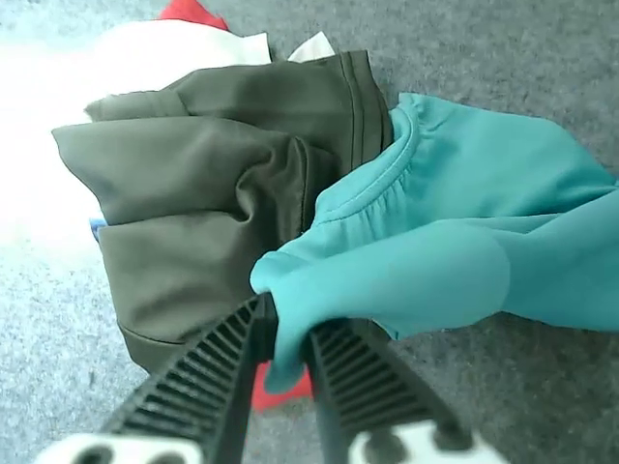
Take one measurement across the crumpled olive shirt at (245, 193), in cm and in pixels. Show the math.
True span ≈ 17.3 cm
Endpoints: (100, 244), (380, 147)
Span in pixels = √((380 − 100)² + (244 − 147)²) = 296 px
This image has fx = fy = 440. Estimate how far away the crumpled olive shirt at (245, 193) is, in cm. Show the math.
Distance from the camera = focal length × true span ÷ span in pixels = 440 × 17.3 ÷ 296 = 25.7 cm
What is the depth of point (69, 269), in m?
0.340
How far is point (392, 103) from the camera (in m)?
0.331
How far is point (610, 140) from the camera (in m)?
0.301
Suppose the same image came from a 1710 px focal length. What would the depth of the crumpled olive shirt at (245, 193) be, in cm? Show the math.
Distance from the camera = focal length × true span ÷ span in pixels = 1710 × 17.3 ÷ 296 = 99.9 cm
